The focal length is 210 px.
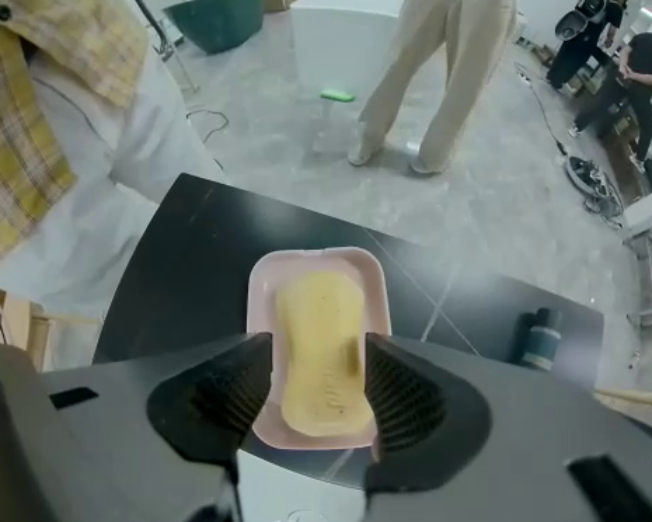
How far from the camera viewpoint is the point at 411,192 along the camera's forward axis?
41.50 inches

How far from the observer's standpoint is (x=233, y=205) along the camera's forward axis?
174mm

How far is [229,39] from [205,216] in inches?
97.47

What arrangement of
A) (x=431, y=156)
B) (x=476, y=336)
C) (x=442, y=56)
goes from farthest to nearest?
(x=442, y=56), (x=431, y=156), (x=476, y=336)

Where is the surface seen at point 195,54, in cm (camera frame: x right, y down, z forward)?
(-139.2, -217.1, 139.1)

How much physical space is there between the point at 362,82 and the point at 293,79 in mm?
557

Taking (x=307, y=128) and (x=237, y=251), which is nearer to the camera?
(x=237, y=251)

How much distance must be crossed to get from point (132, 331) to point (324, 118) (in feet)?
4.572

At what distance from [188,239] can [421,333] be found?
8.00 inches

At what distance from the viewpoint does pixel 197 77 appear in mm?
1262

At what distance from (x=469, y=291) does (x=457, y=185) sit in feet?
3.980

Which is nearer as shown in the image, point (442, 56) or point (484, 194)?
point (484, 194)

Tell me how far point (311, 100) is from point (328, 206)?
2.725ft

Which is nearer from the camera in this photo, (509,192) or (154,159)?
(154,159)

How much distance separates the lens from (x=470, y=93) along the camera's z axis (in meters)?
0.583

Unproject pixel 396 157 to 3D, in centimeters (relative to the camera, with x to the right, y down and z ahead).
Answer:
(41.1, -58.2, 110.2)

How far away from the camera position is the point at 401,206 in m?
1.035

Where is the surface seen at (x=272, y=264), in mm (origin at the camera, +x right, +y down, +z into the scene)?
(-39, 3, 154)

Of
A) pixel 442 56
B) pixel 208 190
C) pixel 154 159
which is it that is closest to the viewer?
pixel 208 190

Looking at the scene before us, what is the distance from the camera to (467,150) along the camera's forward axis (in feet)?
3.730

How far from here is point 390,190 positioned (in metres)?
1.054

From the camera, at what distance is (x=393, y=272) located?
0.158 metres

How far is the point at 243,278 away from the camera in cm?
15.9
